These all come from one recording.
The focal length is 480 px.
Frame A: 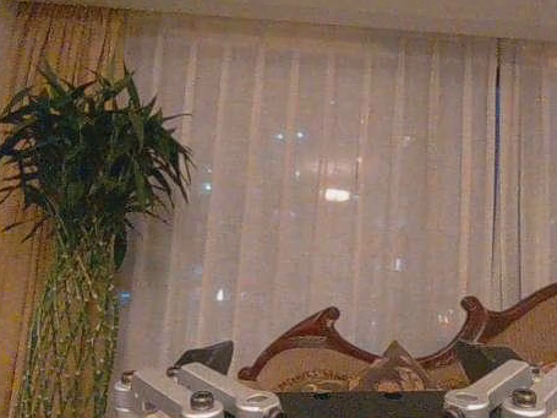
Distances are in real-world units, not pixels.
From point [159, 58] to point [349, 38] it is 1.1 m.
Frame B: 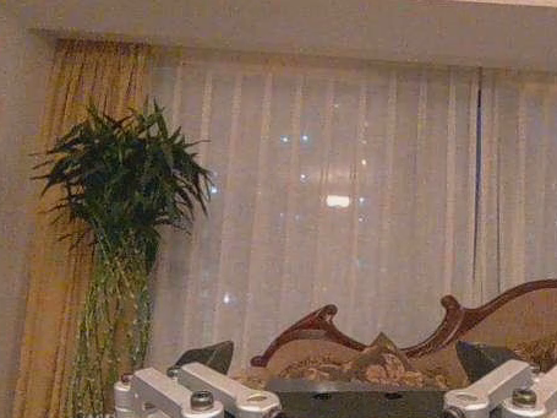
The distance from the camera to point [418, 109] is 3.0 m.
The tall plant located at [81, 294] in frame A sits 1.8 m from the camera.
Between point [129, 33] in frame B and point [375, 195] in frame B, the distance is 1.7 m.
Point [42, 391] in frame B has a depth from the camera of 2.8 m.
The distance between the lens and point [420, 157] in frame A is 2.6 m.
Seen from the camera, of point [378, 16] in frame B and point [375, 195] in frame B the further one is point [375, 195] in frame B.
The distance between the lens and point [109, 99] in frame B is 3.0 m.
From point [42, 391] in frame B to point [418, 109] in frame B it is 2.8 m.
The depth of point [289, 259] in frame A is 2.6 m.
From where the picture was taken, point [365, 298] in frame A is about 2.5 m away.
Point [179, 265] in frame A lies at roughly 2.6 m from the camera.
